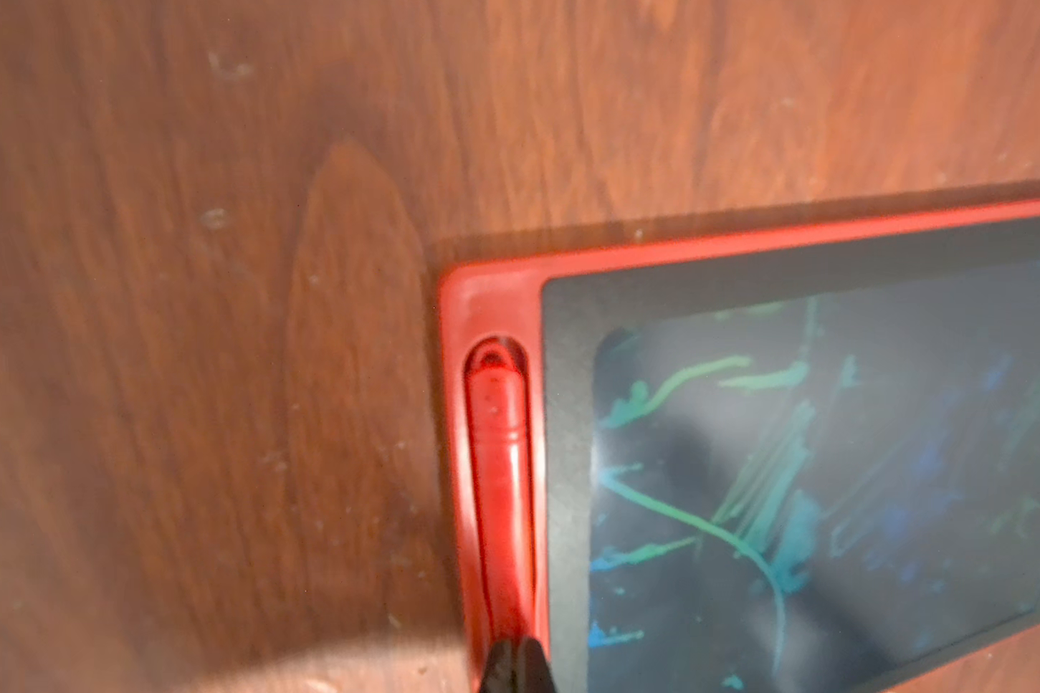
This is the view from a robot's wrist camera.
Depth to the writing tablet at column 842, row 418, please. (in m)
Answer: 0.101 m.
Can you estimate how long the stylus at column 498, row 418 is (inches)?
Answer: 2.0 in.
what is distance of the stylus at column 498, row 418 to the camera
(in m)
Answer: 0.075 m.
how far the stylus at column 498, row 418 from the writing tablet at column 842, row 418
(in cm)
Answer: 7.6 cm.
